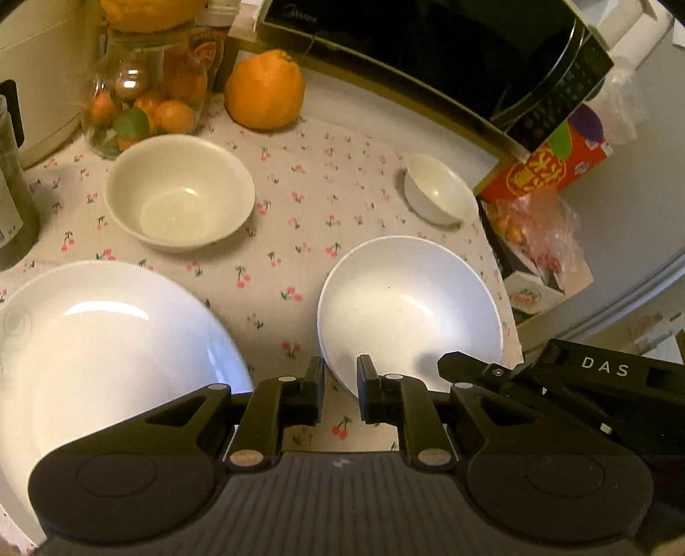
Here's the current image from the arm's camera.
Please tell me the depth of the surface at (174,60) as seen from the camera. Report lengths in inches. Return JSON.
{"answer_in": 7.9}
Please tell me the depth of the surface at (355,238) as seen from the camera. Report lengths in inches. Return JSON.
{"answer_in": 12.2}
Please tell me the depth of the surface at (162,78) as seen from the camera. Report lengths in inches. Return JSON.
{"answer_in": 8.4}
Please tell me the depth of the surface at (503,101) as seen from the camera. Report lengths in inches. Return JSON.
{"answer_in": 13.4}
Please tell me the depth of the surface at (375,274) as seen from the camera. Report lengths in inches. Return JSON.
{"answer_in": 8.1}
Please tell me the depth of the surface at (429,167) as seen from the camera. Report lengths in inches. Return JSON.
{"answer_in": 15.6}
